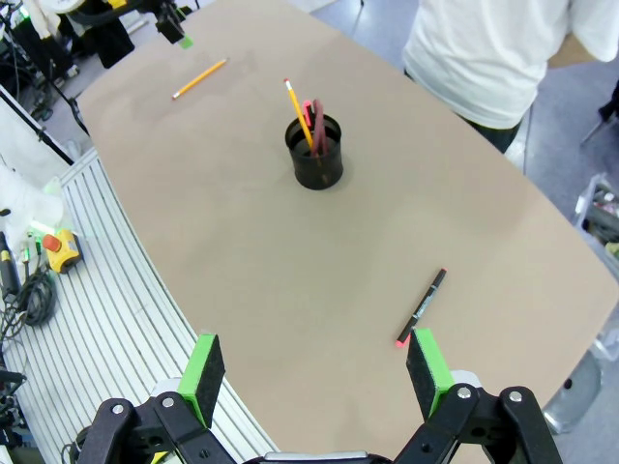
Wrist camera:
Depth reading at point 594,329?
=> 43.5 centimetres
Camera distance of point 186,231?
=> 57.7 centimetres
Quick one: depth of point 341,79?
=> 65.6 centimetres
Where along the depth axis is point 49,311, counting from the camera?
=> 68.4 centimetres
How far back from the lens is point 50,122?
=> 205.0 centimetres
